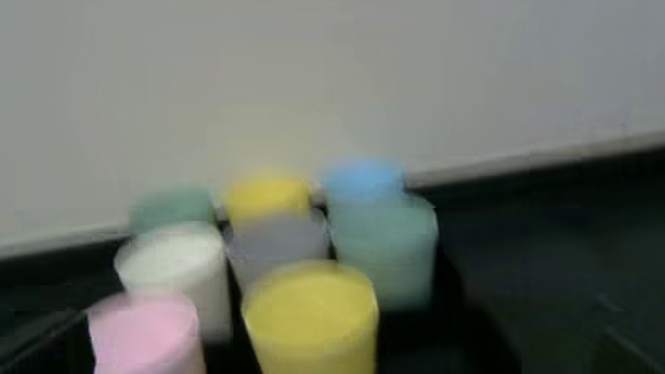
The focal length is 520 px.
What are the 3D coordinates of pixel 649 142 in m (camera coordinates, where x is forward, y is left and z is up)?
(0.562, -0.335, 0.047)

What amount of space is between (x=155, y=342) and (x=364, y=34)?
31.7 centimetres

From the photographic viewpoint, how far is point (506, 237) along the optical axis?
51.2 centimetres

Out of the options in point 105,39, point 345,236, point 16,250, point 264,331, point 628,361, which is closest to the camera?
point 628,361

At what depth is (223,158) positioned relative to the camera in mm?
506

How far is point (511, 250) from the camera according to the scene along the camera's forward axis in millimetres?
489

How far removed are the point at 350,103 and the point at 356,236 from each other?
152 millimetres

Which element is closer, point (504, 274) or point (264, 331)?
point (264, 331)

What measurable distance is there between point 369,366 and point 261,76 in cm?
29.1

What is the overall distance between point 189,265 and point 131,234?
16.3 cm

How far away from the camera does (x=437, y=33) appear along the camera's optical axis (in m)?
0.487

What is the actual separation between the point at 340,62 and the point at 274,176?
127 mm

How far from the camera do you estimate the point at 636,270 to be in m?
0.442

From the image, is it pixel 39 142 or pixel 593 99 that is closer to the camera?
pixel 39 142

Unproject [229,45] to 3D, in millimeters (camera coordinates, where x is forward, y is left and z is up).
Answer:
(469, 93, 127)

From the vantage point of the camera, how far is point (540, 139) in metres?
0.541

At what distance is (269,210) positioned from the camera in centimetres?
43.6

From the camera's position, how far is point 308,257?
357 millimetres

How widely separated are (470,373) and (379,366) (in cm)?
6.2

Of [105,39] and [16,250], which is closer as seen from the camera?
[105,39]

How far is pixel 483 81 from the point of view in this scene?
1.672 feet

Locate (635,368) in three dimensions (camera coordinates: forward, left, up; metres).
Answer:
(0.085, -0.048, -0.029)

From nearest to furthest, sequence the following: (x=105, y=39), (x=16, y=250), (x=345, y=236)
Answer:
(x=345, y=236) → (x=105, y=39) → (x=16, y=250)
